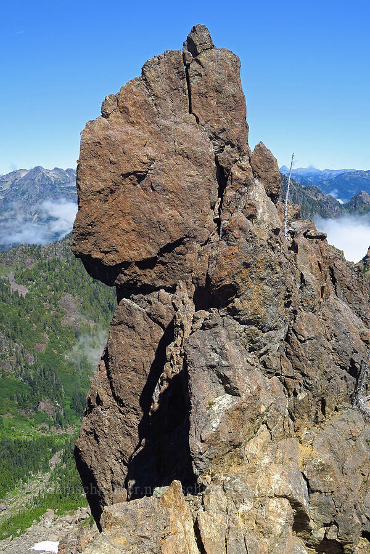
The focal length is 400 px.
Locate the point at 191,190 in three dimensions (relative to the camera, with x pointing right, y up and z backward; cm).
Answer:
(51, 679, -3125)

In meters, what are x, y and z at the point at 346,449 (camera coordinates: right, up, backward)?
(11.20, -11.93, -27.61)

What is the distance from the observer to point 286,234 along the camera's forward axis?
36219 millimetres

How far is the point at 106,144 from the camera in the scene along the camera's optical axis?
3012cm

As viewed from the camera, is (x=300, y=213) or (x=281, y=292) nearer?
(x=281, y=292)

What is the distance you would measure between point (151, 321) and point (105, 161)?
42.9ft

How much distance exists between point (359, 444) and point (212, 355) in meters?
14.0

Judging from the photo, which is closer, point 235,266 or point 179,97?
point 235,266

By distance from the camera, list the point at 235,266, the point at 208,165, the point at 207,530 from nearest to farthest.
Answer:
the point at 207,530 → the point at 235,266 → the point at 208,165

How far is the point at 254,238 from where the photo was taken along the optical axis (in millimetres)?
27156

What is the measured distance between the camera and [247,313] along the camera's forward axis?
89.6ft

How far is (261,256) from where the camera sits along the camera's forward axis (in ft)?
90.2

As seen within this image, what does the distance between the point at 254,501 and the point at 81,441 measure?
713 inches

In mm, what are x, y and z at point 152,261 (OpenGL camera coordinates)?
(-2633, 1229, -32438)

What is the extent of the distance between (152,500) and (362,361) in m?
19.8

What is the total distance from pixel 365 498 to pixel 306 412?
693 centimetres

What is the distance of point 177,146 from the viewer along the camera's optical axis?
3102 cm

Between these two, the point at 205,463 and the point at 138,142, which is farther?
the point at 138,142

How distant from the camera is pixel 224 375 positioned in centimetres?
2364

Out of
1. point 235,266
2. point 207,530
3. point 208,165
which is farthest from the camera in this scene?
point 208,165

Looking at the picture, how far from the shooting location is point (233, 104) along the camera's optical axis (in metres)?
32.0

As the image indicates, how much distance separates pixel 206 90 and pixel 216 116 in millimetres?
2037

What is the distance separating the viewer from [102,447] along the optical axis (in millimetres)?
32625
